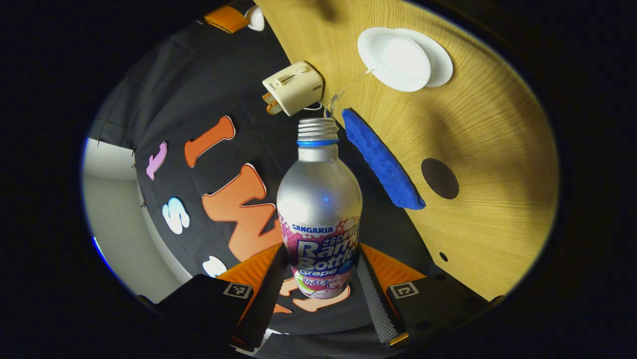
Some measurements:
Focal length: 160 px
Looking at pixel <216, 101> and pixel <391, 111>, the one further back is pixel <216, 101>.
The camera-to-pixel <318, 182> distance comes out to 8.7 centimeters.
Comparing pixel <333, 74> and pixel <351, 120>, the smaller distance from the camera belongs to pixel <333, 74>.
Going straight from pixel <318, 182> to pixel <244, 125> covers 60.8 centimeters.
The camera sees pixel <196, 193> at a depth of 59.6 centimeters.
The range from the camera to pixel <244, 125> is 55.1 centimeters.
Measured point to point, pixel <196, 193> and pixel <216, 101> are 48.1 centimeters apart.
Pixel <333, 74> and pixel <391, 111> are 20.4 centimeters apart.
